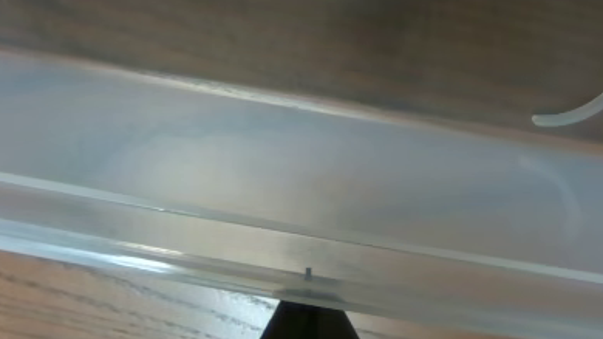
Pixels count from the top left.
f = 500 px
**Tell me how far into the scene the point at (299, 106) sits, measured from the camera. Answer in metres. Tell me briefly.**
About 0.175 m from the camera.

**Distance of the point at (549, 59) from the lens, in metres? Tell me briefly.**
0.165 m, roughly.

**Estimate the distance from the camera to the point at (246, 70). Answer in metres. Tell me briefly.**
Looks like 0.173 m.

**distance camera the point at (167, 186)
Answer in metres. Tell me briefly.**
Maybe 0.186 m.

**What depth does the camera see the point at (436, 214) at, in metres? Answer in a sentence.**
I'd say 0.180 m.

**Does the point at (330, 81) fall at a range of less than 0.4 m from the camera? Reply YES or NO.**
YES

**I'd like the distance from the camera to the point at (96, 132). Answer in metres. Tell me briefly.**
Estimated at 0.183 m.

